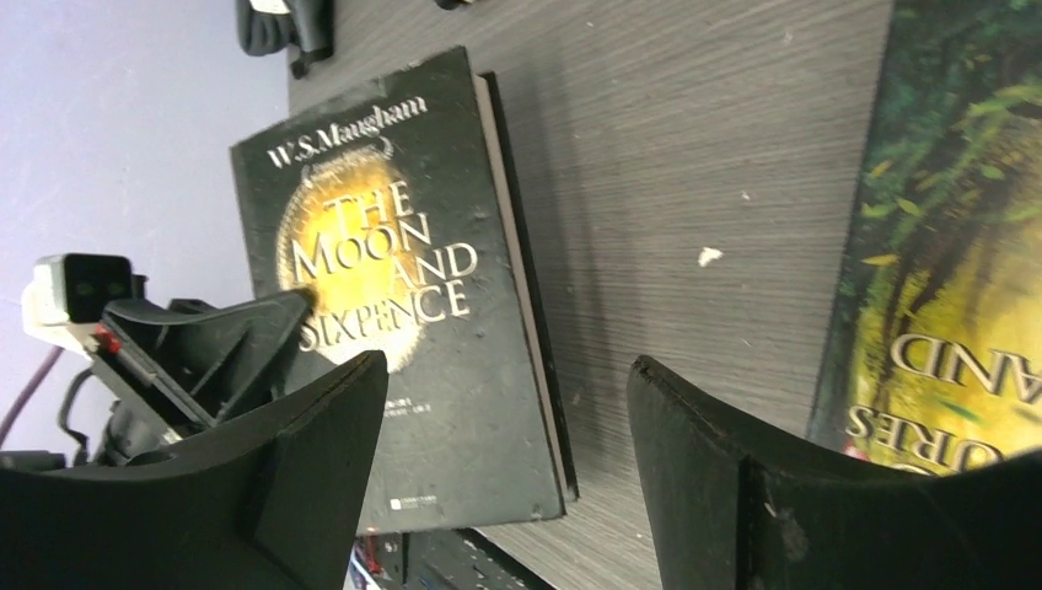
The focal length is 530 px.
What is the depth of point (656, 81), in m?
0.23
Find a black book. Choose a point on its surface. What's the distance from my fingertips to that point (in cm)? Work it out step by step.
Where the fingertips would meet: at (503, 366), depth: about 14.9 cm
Black book: at (381, 212), depth: about 25.5 cm
Forward = object depth - fingertip depth = 25.5 - 14.9 = 10.6 cm
Right of the fingertips: about -6.1 cm
Down from the fingertips: about -6.1 cm
Total distance = sqrt(forward^2 + right^2 + down^2) = sqrt(10.6^2 + (-6.1)^2 + (-6.1)^2) = 13.7 cm
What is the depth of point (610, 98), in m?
0.25
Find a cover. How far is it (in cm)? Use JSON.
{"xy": [928, 406], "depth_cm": 14.6}
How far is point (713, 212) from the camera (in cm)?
21.2
